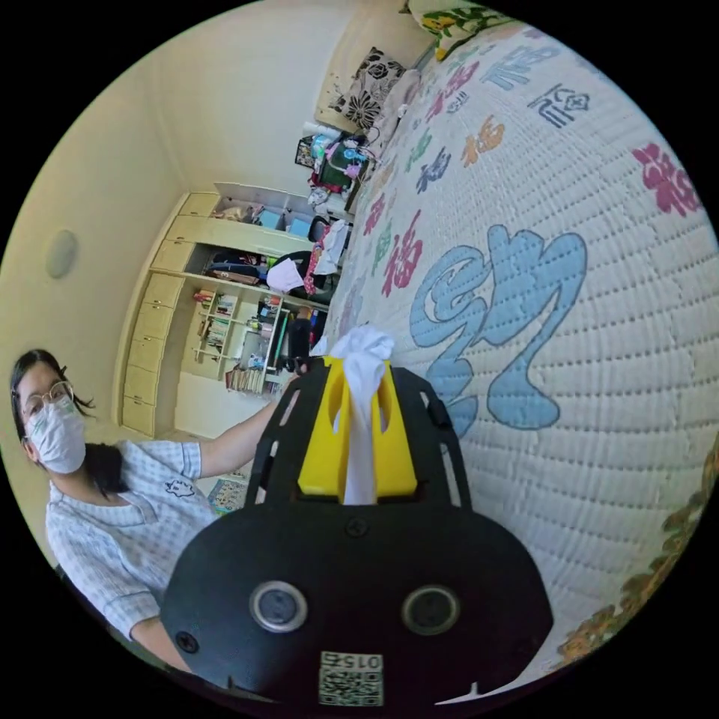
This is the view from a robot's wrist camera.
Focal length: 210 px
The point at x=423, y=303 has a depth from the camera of 0.2m.
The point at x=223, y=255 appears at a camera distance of 2.4m.
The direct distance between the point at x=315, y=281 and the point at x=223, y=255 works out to 2.0m.
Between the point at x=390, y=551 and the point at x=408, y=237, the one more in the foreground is the point at x=390, y=551.
